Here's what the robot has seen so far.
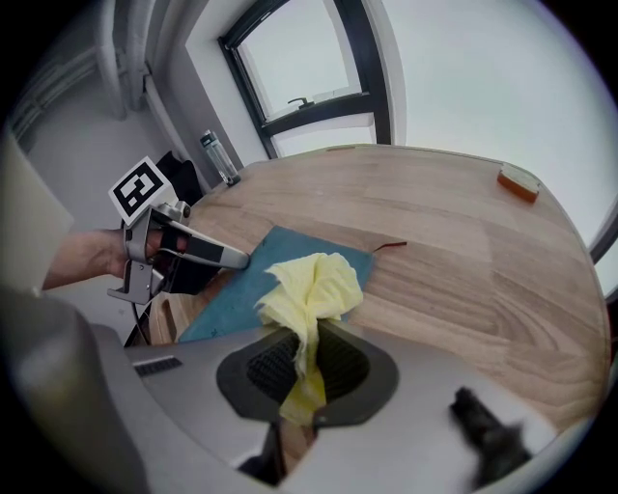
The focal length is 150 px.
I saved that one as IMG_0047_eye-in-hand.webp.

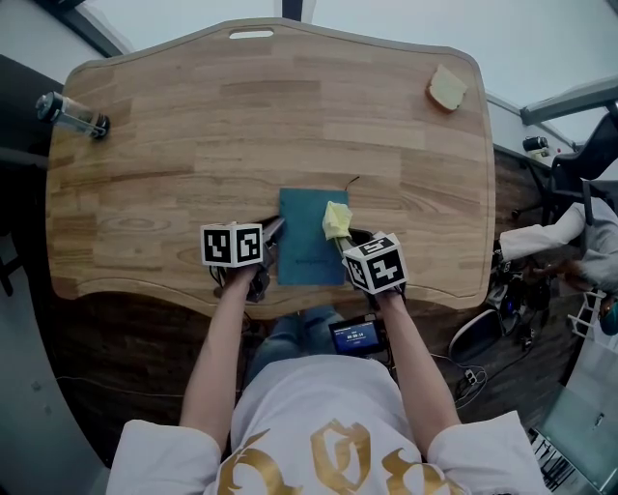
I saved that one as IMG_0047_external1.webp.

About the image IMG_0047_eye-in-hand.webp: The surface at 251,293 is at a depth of 154 mm.
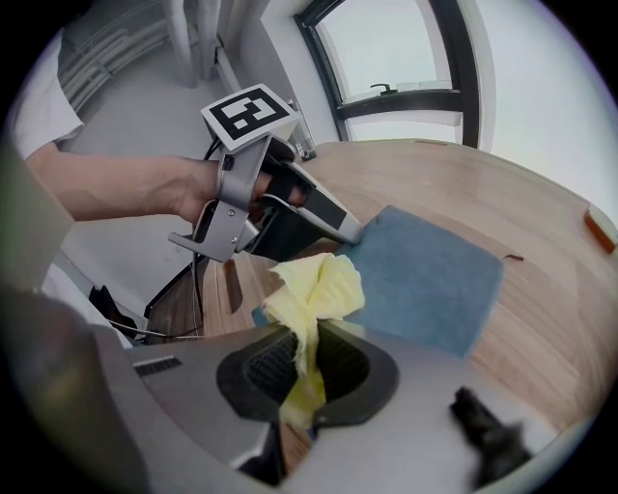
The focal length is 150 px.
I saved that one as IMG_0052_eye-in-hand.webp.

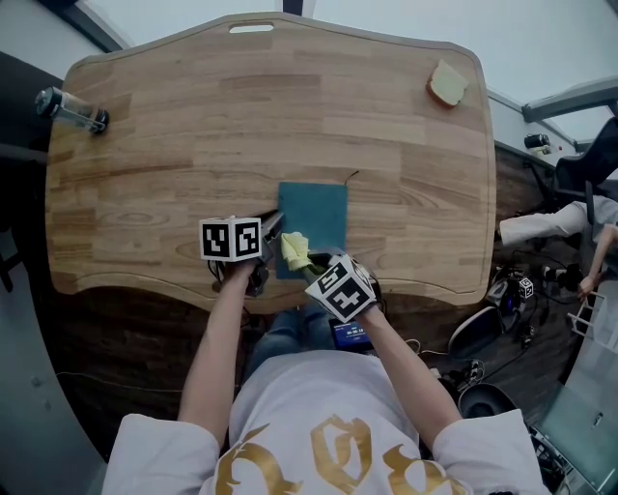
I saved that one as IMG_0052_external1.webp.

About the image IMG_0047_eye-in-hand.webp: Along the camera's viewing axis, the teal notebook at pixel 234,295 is 159 mm out.
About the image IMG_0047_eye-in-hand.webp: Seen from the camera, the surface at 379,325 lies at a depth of 105 mm.
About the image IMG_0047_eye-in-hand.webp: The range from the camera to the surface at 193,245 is 133 mm.
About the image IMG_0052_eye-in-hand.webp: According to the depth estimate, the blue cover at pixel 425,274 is 106 mm from the camera.
